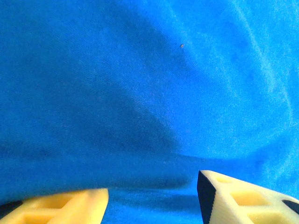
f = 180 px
| gripper move toward the blue cloth located at (140, 84) (metres; count right and down and forward as positive) | [+0.00, -0.05, +0.02] |
